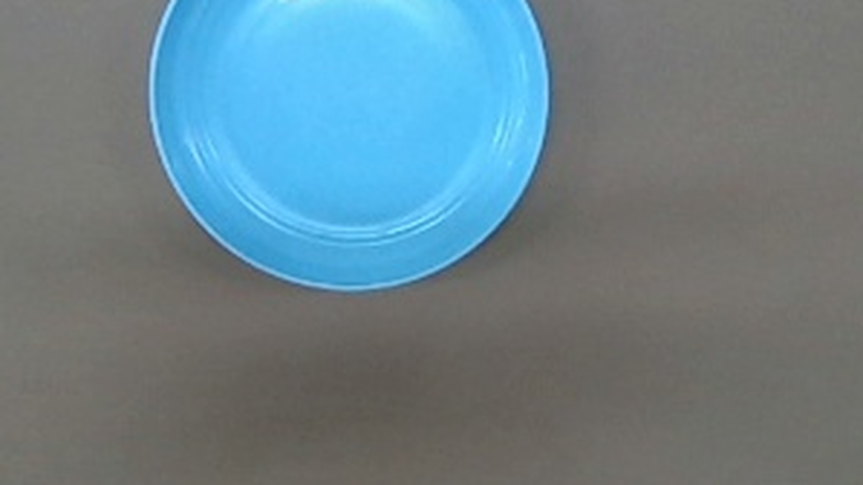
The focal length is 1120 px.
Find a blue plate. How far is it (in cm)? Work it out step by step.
Location: (350, 59)
Endpoints: (151, 92), (546, 92)
Apparent span = 546 - 151 = 395 px
Actual span ≈ 19.6 cm
Depth = focal length × actual span / apparent span = 1120 × 19.6 / 395 = 55.6 cm
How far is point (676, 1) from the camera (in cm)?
56.9
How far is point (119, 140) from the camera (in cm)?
58.0
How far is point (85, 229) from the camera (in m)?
0.588
